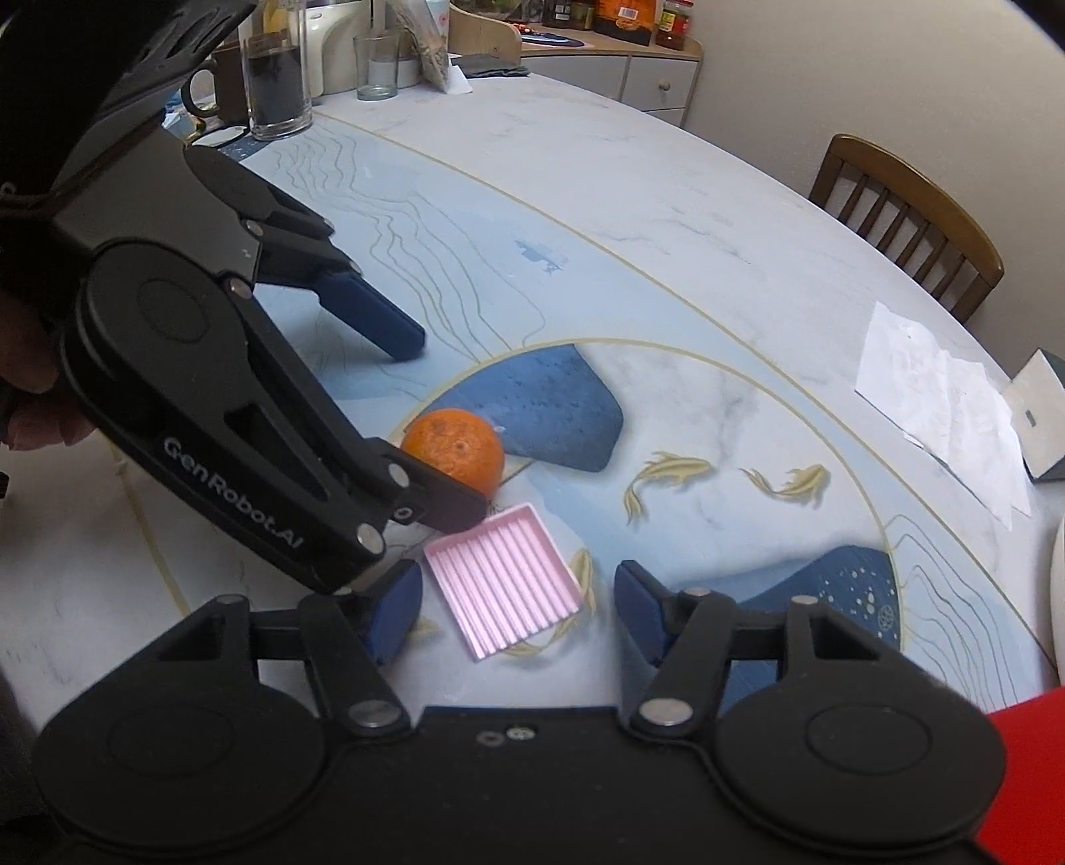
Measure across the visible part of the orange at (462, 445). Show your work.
Actual span ~ 3.5 cm
Edges: (415, 419), (503, 469)
Span in pixels = sqrt((503 - 415)**2 + (469 - 419)**2) = 101 px
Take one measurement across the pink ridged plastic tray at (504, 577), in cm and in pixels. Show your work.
Actual span ~ 4.3 cm
Edges: (449, 605), (558, 550)
Span in pixels = sqrt((558 - 449)**2 + (605 - 550)**2) = 122 px
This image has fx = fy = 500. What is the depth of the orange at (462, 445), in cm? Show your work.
Distance = focal length * actual span / span in pixels = 500 * 3.5 / 101 = 17.3 cm
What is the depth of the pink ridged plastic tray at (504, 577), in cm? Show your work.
Distance = focal length * actual span / span in pixels = 500 * 4.3 / 122 = 17.6 cm
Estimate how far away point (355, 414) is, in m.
0.21
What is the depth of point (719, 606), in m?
0.09
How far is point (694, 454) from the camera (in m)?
0.21
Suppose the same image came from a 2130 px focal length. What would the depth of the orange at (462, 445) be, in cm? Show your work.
Distance = focal length * actual span / span in pixels = 2130 * 3.5 / 101 = 73.8 cm
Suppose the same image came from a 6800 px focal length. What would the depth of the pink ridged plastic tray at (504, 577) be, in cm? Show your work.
Distance = focal length * actual span / span in pixels = 6800 * 4.3 / 122 = 239.7 cm
